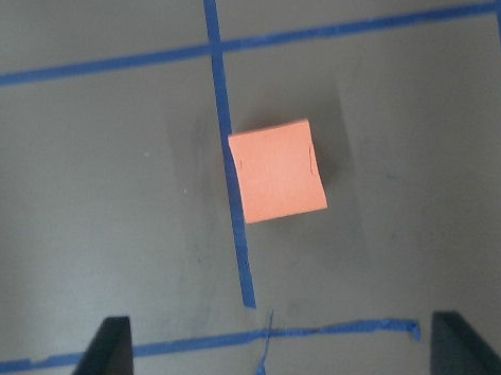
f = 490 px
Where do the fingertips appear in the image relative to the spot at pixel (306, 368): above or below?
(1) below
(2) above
(2)

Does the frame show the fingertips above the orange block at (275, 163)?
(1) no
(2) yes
(1)

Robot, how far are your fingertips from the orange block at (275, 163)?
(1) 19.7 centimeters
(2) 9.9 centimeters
(1)

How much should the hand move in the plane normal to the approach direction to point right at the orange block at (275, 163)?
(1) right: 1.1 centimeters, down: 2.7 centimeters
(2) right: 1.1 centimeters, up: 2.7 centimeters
(2)

